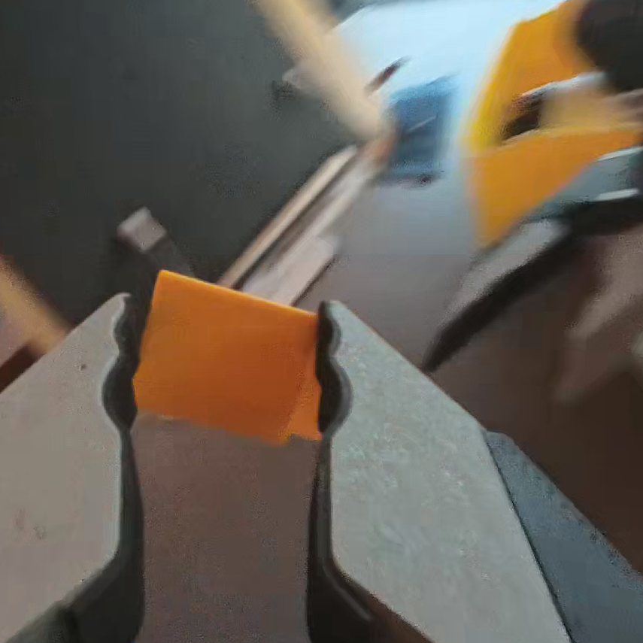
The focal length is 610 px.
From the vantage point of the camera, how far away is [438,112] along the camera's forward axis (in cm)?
69.8

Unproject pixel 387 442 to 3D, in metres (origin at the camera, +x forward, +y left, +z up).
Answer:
(0.092, -0.009, -0.019)

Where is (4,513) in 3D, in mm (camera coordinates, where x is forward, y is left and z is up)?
(72, 42, -25)

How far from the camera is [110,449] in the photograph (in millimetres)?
84

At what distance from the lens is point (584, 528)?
0.271 ft

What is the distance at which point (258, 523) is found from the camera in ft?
1.246

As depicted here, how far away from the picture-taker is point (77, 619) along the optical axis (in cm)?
6.2

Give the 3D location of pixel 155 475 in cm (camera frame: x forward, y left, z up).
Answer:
(42.4, 12.6, -11.6)

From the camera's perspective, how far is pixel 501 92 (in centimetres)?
55.7

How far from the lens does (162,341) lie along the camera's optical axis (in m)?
0.136

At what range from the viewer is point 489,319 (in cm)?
32.5

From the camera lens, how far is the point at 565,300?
46.5 centimetres
